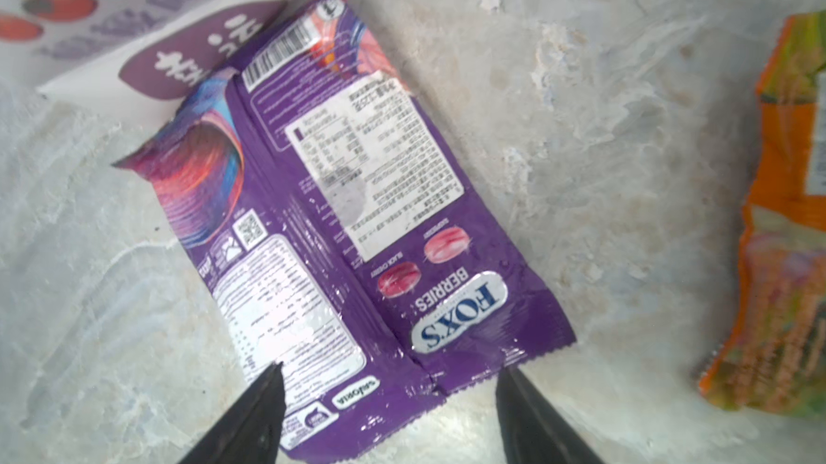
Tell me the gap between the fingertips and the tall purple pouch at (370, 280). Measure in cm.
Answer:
4.3 centimetres
